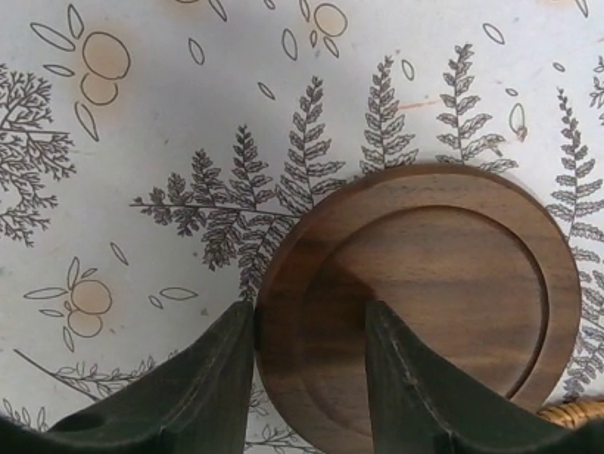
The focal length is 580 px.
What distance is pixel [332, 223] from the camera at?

About 14.2 centimeters from the camera.

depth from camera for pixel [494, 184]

Looks like 14.3 centimeters.

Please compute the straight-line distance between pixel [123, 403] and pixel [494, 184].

Just about 10.2 centimeters.

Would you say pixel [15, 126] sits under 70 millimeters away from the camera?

no

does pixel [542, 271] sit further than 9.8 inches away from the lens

no

